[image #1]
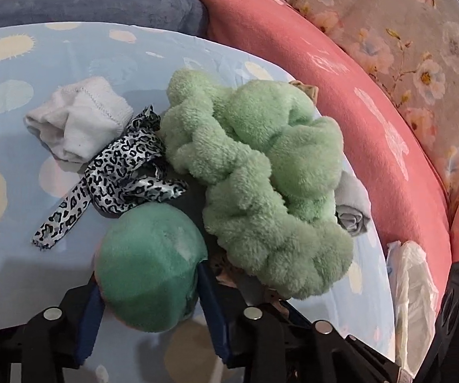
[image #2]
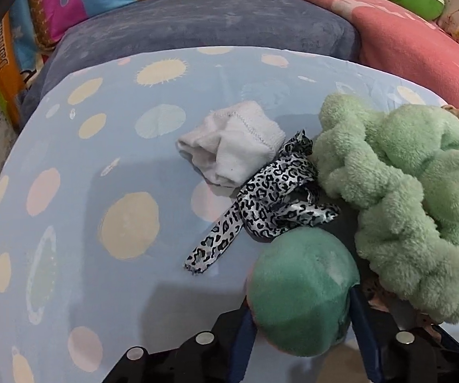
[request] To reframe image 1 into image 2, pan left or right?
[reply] Left.
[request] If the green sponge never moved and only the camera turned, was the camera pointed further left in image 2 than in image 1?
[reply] Yes.
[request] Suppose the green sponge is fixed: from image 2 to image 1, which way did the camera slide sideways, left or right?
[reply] Right.
